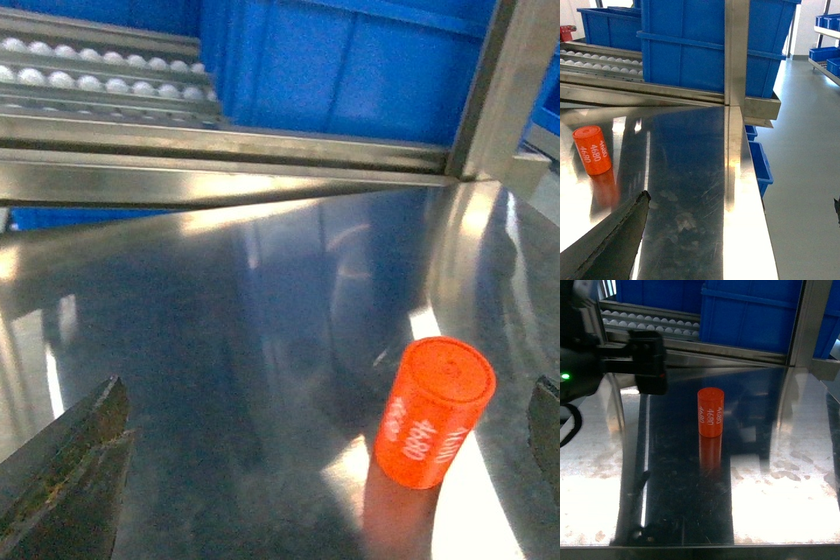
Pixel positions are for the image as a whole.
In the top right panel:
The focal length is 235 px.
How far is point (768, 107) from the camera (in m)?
0.808
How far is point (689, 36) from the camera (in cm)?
73.4
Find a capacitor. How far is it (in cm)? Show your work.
Position in the image: (593, 151)
Endpoints: (585, 126), (600, 174)
Size in the image = sqrt((600 - 585)^2 + (174 - 126)^2) = 50 px
Real size ≈ 9.3 cm
Distance from the camera = focal length * real size / size in the image = 235 * 9.3 / 50 = 43.7 cm
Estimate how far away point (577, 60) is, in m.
1.018
